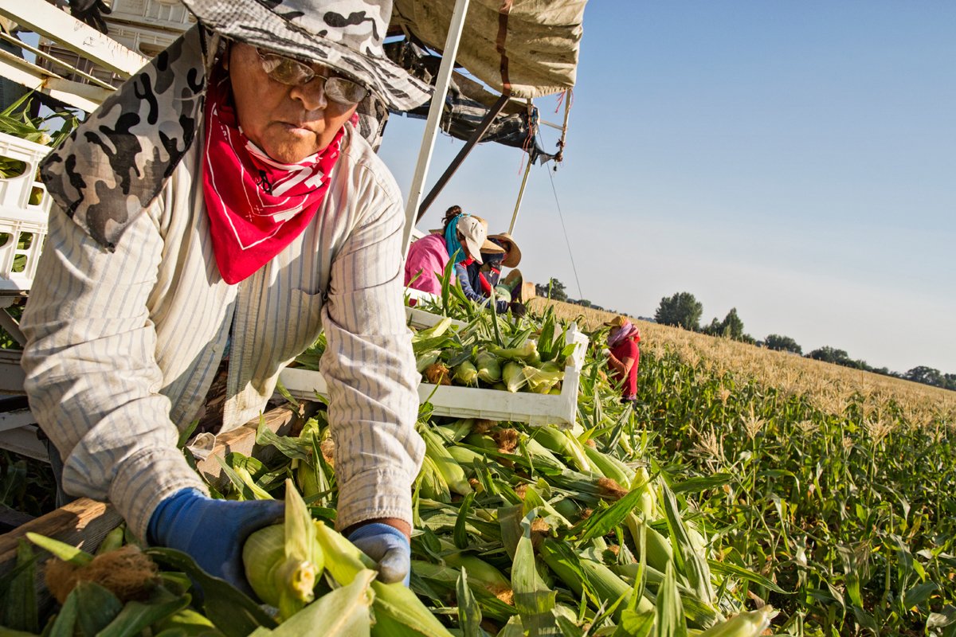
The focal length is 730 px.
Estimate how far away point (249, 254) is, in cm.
98.1
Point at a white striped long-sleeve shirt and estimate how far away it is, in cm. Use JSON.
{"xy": [178, 334], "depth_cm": 97.7}
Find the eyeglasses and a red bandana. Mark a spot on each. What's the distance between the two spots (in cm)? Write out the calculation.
Eyeglasses: at (307, 75), depth ≈ 88.4 cm
Red bandana: at (254, 192), depth ≈ 94.9 cm
Difference in the image plane ≈ 15.6 cm
Depth difference = 94.9 - 88.4 = 6.5 cm
Distance = √(difference in the image plane² + depth difference²) = √(15.6² + 6.5²) = 16.9 cm
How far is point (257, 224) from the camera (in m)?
0.974
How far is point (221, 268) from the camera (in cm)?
98.2
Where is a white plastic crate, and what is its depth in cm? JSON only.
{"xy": [472, 394], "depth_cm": 126.9}
